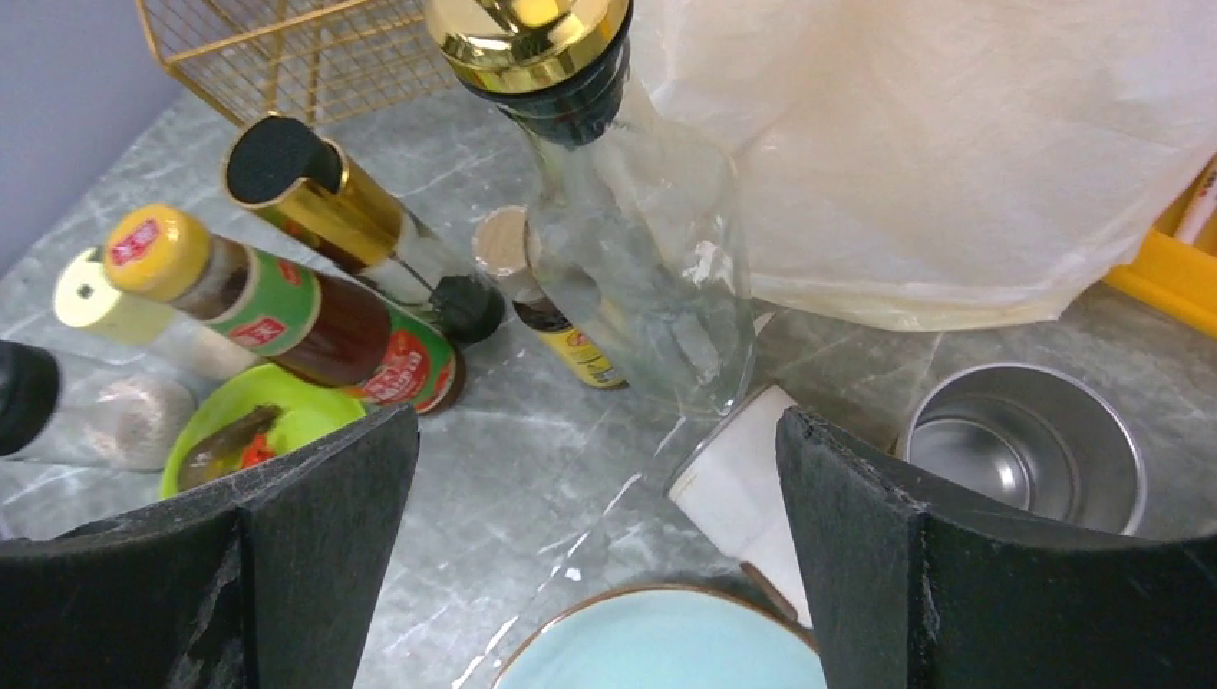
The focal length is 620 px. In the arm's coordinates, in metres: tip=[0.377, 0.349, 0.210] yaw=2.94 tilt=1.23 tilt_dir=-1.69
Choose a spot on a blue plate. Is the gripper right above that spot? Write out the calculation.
Blue plate: pixel (656, 638)
Going straight down, the gripper lands at: (681, 484)
Offset right in the image ~ -0.023 m
Offset up in the image ~ -0.066 m
Image right, in the arm's axes = (cos(yaw), sin(yaw)) = (cos(2.94), sin(2.94)) = (-0.980, 0.200)
Image up, in the arm's axes = (-sin(yaw), cos(yaw)) = (-0.200, -0.980)
Move = offset right * image right + offset up * image up = -0.023 * (-0.980, 0.200) + (-0.066) * (-0.200, -0.980) = (0.036, 0.060) m
New position = tip + move = (0.377, 0.349) + (0.036, 0.060) = (0.413, 0.409) m
Length of the move = sqrt(0.036**2 + 0.060**2) = 0.070 m
Lined up (within 0.02 m)? 0.070 >= 0.02, so no
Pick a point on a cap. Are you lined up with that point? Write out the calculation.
Cap: pixel (158, 244)
Going straight down, the gripper lands at: (681, 484)
Offset right in the image ~ -0.150 m
Offset up in the image ~ 0.066 m
Image right, in the arm's axes = (cos(yaw), sin(yaw)) = (cos(2.94), sin(2.94)) = (-0.980, 0.200)
Image up, in the arm's axes = (-sin(yaw), cos(yaw)) = (-0.200, -0.980)
Move = offset right * image right + offset up * image up = -0.150 * (-0.980, 0.200) + 0.066 * (-0.200, -0.980) = (0.134, -0.095) m
New position = tip + move = (0.377, 0.349) + (0.134, -0.095) = (0.511, 0.254) m
Length of the move = sqrt(0.134**2 + (-0.095)**2) = 0.164 m
Lined up (within 0.02 m)? 0.164 >= 0.02, so no
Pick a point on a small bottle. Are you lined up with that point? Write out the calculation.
Small bottle: pixel (302, 316)
Going straight down, the gripper lands at: (681, 484)
Offset right in the image ~ -0.142 m
Offset up in the image ~ 0.063 m
Image right, in the arm's axes = (cos(yaw), sin(yaw)) = (cos(2.94), sin(2.94)) = (-0.980, 0.200)
Image up, in the arm's axes = (-sin(yaw), cos(yaw)) = (-0.200, -0.980)
Move = offset right * image right + offset up * image up = -0.142 * (-0.980, 0.200) + 0.063 * (-0.200, -0.980) = (0.127, -0.090) m
New position = tip + move = (0.377, 0.349) + (0.127, -0.090) = (0.504, 0.259) m
Length of the move = sqrt(0.127**2 + (-0.090)**2) = 0.156 m
Lined up (within 0.02 m)? 0.156 >= 0.02, so no
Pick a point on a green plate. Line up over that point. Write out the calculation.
Green plate: pixel (319, 409)
Going straight down, the gripper lands at: (681, 484)
Offset right in the image ~ -0.232 m
Offset up in the image ~ 0.059 m
Image right, in the arm's axes = (cos(yaw), sin(yaw)) = (cos(2.94), sin(2.94)) = (-0.980, 0.200)
Image up, in the arm's axes = (-sin(yaw), cos(yaw)) = (-0.200, -0.980)
Move = offset right * image right + offset up * image up = -0.232 * (-0.980, 0.200) + 0.059 * (-0.200, -0.980) = (0.216, -0.104) m
New position = tip + move = (0.377, 0.349) + (0.216, -0.104) = (0.593, 0.245) m
Length of the move = sqrt(0.216**2 + (-0.104)**2) = 0.240 m
Lined up before the move (within 0.02 m)? 0.240 >= 0.02, so no
